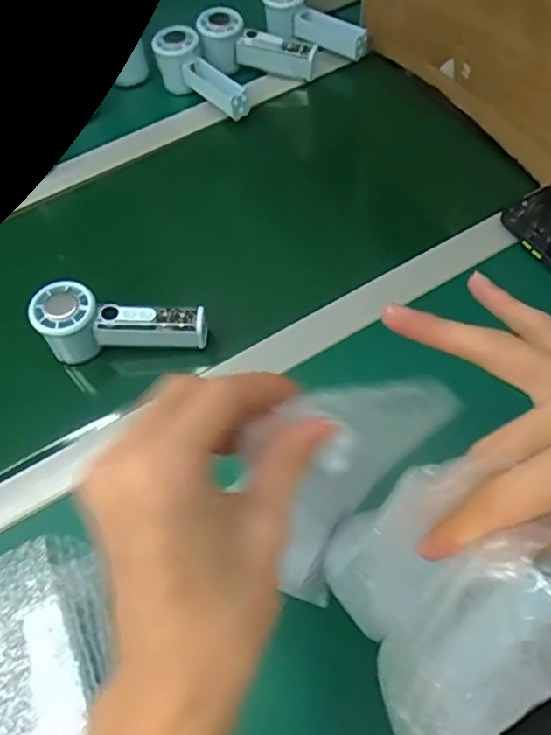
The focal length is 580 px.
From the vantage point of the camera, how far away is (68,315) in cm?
51.4

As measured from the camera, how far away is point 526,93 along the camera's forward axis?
58.3 cm

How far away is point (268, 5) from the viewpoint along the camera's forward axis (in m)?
0.74

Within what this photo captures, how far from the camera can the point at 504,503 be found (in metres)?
0.22

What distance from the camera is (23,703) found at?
0.36 meters

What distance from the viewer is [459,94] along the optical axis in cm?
67.6

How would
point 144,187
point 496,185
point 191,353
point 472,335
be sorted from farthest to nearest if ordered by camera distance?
point 144,187, point 496,185, point 191,353, point 472,335

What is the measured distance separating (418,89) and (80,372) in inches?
20.73

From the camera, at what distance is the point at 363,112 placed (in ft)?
2.48

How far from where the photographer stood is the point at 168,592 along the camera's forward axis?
190mm

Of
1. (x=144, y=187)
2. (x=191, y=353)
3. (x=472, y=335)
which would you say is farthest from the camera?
(x=144, y=187)

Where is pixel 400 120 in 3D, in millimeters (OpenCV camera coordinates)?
(157, -311, 734)

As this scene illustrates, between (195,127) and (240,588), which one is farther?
(195,127)

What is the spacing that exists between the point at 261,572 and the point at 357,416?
86 mm

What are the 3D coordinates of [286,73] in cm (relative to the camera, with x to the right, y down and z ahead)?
(1.4, -36.8, 73.1)

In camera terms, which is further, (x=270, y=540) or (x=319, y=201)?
(x=319, y=201)

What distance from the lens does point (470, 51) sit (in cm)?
62.4

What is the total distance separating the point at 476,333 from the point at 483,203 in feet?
1.70

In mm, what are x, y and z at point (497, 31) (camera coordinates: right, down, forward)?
(219, -332, 576)

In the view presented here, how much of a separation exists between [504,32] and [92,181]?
0.49 metres

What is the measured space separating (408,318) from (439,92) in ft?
1.86

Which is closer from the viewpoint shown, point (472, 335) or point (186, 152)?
point (472, 335)

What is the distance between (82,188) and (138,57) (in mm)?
185
